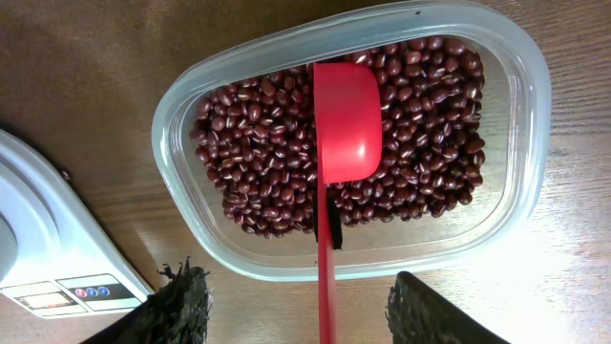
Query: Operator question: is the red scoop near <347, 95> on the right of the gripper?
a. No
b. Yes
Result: b
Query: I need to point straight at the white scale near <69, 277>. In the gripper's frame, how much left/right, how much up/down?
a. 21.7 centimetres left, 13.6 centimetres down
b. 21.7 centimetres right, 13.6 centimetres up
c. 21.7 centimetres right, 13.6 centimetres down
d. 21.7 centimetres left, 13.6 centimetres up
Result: a
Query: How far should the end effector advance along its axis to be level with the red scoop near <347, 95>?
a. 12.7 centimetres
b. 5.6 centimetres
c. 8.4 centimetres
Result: b
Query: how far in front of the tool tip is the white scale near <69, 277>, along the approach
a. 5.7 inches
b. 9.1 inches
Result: a
